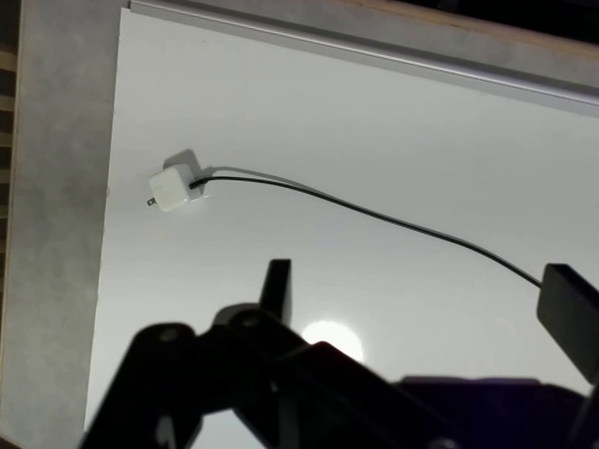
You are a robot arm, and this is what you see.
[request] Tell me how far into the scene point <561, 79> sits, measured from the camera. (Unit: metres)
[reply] ~0.402 metres
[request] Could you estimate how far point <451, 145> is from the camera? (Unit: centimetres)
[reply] ~44.3 centimetres
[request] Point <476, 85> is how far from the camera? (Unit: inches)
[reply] ~16.7 inches
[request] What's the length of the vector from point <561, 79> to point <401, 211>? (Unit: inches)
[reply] ~7.6 inches
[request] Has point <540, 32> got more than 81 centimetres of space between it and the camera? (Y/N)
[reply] N
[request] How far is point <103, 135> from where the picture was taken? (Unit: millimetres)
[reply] ~600 millimetres
